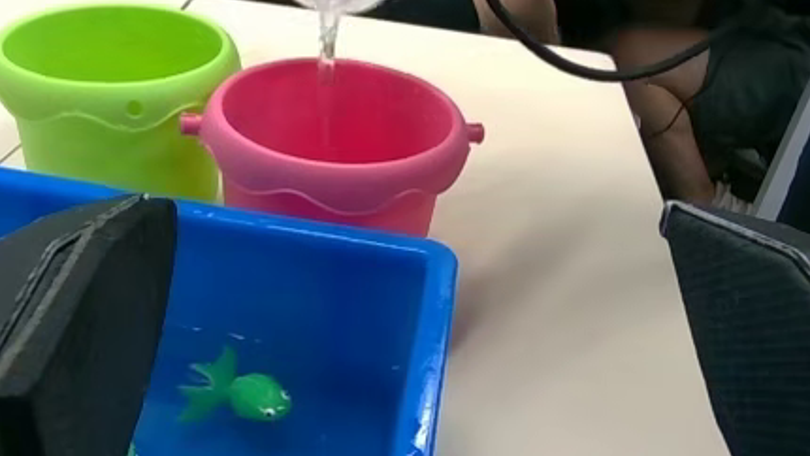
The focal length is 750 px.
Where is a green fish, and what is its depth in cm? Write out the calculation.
Position in the image: (259, 398)
Endpoints: (187, 384), (279, 384)
Size in the image = 279 − 187 = 92 px
True size ≈ 3.5 cm
Depth = focal length × true size ÷ size in the image = 750 × 3.5 ÷ 92 = 28.5 cm
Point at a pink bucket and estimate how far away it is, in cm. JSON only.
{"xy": [366, 166], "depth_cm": 28.3}
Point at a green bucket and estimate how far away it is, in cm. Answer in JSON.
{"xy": [78, 100], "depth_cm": 31.4}
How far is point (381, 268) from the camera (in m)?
0.26
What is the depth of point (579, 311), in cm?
36.3
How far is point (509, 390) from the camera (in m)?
0.32
